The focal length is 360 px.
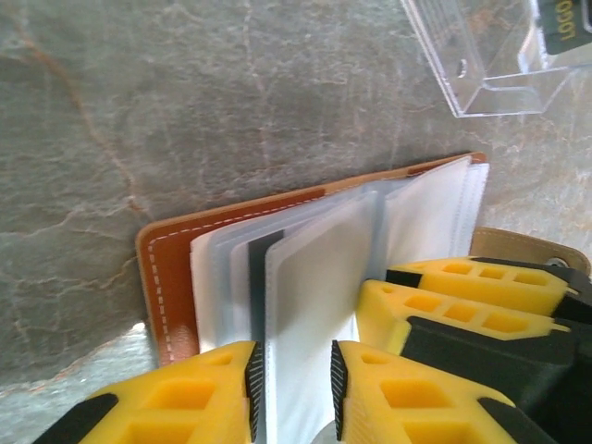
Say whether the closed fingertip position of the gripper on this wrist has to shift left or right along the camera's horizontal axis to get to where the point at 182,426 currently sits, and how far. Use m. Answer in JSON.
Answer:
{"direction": "left", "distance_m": 0.018}

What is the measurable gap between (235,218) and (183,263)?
0.018 meters

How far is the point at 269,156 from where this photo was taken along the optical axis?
0.348 ft

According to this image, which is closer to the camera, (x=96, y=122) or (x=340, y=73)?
(x=96, y=122)

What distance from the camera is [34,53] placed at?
0.224 ft

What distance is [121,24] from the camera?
75mm

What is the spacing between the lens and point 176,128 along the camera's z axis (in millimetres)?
88

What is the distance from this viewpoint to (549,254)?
0.187 metres

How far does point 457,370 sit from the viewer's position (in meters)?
0.095

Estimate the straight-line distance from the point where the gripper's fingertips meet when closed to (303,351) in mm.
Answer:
36

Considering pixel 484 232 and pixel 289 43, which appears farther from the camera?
pixel 484 232

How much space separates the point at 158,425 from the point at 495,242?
0.201 meters

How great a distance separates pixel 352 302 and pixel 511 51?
13.6cm

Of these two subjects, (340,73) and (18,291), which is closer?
(18,291)

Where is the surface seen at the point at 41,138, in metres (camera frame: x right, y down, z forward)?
(-0.051, -0.017, 0.073)

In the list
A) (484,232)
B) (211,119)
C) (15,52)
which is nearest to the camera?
(15,52)

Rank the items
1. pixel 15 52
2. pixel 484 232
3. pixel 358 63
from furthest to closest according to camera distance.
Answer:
pixel 484 232, pixel 358 63, pixel 15 52

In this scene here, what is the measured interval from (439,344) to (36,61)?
0.370 ft

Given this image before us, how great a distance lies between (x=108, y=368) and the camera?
9.6cm

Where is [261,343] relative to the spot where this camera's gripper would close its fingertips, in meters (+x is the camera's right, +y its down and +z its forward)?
(-0.011, 0.004, 0.024)

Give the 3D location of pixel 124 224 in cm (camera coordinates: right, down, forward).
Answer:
(-4.0, 0.0, 8.7)

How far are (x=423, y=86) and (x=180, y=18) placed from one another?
9.3cm

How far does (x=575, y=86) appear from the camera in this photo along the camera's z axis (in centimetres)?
22.0

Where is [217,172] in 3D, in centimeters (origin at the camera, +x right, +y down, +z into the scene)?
(-2.0, -1.4, 9.8)

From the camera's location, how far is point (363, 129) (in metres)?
0.125

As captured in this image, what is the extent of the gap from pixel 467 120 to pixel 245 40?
0.114 m

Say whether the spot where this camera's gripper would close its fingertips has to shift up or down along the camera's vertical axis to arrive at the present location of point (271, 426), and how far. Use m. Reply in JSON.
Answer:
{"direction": "down", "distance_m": 0.037}
